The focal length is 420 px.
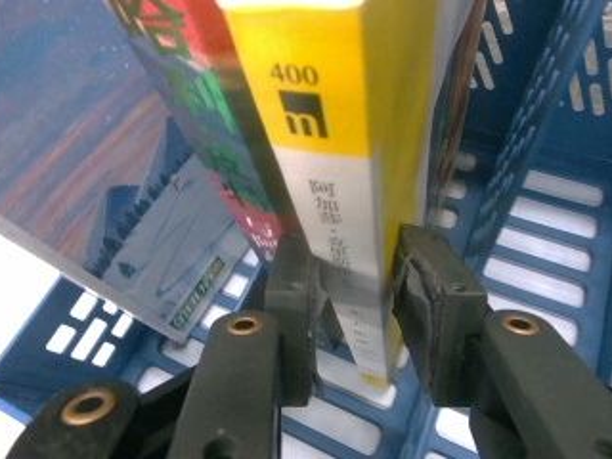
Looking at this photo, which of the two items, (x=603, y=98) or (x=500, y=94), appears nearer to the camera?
(x=603, y=98)

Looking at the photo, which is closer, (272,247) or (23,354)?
(272,247)

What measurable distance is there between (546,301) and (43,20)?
0.867 feet

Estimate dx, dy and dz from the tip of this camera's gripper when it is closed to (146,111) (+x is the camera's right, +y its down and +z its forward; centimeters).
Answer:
(-7.5, -5.3, 5.2)

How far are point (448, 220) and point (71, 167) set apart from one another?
214mm

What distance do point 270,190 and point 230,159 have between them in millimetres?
15

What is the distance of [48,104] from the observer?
5.17 inches

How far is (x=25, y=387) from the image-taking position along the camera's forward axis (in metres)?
0.188

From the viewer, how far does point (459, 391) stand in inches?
3.00

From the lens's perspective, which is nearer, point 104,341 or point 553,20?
point 553,20

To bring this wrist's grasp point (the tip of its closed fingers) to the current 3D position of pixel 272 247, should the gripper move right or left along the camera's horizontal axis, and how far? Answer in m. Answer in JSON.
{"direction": "left", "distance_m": 0.021}

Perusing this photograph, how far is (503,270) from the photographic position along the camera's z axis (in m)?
0.248

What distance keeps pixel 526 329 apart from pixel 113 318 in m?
0.214

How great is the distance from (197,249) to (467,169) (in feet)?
0.613

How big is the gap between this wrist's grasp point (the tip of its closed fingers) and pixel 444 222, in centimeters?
17.6

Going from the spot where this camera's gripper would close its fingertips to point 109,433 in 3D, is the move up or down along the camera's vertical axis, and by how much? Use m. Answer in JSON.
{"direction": "down", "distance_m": 0.018}

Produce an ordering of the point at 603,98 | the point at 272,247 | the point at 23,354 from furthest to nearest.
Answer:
1. the point at 603,98
2. the point at 23,354
3. the point at 272,247

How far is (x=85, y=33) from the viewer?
13.2 centimetres

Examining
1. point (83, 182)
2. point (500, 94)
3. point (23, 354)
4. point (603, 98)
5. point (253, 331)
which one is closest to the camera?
point (253, 331)

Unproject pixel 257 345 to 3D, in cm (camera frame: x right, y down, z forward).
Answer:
(-0.8, 1.8, 6.5)

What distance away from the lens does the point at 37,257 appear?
0.483 feet

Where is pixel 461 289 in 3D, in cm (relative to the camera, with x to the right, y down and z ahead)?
(2.7, 1.1, 7.2)

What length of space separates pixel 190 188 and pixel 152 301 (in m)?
0.061

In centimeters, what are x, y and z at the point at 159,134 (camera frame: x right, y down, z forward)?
(-6.1, -3.9, 17.4)

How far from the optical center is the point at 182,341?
0.823ft

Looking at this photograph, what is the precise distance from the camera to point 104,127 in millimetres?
151

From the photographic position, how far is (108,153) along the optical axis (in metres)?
0.157
